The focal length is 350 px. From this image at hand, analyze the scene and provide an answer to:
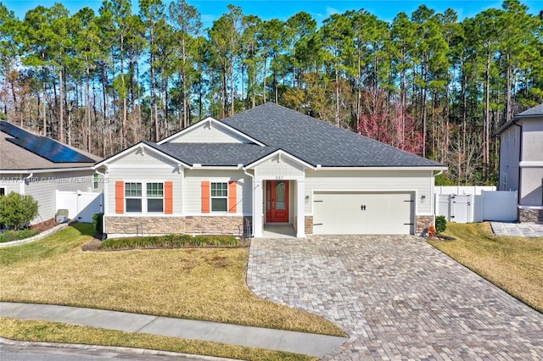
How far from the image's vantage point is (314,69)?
3894 centimetres

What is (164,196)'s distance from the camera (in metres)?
15.0

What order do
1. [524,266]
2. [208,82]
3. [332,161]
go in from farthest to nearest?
[208,82], [332,161], [524,266]

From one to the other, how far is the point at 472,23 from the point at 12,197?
41310mm

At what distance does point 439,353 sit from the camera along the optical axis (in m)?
6.34

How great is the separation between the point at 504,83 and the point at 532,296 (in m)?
35.4

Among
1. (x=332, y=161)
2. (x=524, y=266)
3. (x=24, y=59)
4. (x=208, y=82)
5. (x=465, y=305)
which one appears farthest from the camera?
(x=208, y=82)

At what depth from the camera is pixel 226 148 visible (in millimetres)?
17062

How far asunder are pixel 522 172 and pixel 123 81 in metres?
34.6

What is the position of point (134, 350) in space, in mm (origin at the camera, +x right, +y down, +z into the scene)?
(-2596, 3222, 6566)

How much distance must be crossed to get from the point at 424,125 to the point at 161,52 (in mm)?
27734

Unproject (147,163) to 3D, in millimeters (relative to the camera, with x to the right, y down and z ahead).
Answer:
(-5322, -708, 14844)

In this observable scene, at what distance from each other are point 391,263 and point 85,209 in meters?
15.9

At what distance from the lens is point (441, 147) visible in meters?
35.9

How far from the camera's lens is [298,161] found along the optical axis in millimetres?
14961

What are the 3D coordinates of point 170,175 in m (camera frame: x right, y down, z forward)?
(-4.34, -0.20, 14.96)

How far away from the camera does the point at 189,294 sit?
30.0ft

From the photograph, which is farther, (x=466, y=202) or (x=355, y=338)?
(x=466, y=202)

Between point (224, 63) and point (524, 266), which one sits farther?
point (224, 63)

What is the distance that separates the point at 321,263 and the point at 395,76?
108ft

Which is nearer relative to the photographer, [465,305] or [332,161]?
[465,305]

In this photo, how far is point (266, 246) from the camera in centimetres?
1398

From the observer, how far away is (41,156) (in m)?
19.2
